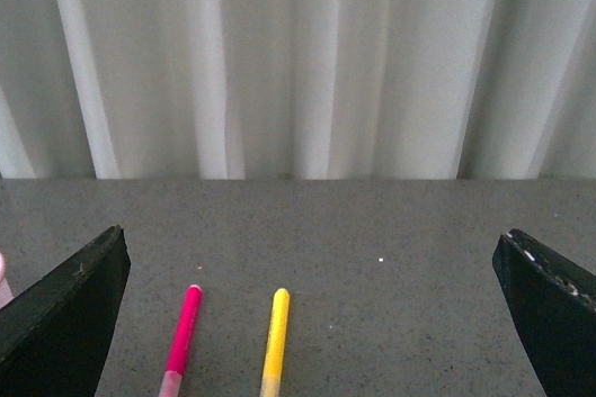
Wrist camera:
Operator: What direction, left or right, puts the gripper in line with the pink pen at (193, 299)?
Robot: Left.
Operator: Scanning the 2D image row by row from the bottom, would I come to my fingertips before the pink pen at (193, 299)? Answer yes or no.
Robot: No.
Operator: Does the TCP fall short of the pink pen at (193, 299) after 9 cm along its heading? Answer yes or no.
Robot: Yes.
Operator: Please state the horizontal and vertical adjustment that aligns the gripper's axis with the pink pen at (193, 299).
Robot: 8.2 cm to the left; 28.6 cm down.
